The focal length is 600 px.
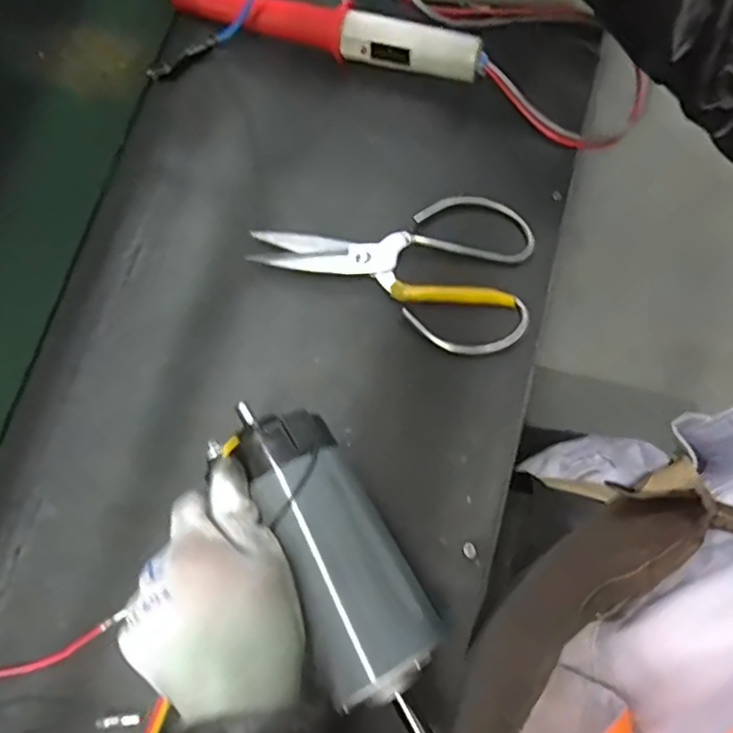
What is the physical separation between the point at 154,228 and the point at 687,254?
3.037ft

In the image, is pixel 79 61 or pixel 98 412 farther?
pixel 79 61

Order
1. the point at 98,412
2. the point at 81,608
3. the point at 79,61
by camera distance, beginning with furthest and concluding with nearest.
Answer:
1. the point at 79,61
2. the point at 98,412
3. the point at 81,608

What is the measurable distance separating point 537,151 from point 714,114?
15.3 centimetres

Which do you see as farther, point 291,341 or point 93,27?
point 93,27

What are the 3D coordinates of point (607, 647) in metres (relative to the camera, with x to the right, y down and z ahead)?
(0.084, 0.098, 0.199)

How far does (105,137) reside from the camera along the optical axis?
19.80 inches

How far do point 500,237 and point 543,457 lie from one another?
178mm

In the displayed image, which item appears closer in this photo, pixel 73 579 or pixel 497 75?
pixel 73 579

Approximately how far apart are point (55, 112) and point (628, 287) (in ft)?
3.25

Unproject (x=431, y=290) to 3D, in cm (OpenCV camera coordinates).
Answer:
(4.8, -5.4, 43.9)

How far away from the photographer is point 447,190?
18.24 inches

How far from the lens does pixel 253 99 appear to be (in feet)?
1.60

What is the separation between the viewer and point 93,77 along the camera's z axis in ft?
1.68

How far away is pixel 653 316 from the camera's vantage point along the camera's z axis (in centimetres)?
115.1

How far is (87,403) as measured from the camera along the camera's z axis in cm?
44.0

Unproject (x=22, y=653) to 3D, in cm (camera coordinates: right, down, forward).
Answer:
(-21.5, 18.0, 37.8)

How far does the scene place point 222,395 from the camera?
1.439 ft

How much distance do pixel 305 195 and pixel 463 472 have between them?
0.788ft

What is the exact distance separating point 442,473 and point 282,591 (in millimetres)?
154

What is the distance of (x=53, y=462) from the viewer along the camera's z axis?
0.42 meters

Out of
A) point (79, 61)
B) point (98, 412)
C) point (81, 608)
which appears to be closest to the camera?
point (81, 608)

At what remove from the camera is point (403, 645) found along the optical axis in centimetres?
32.0
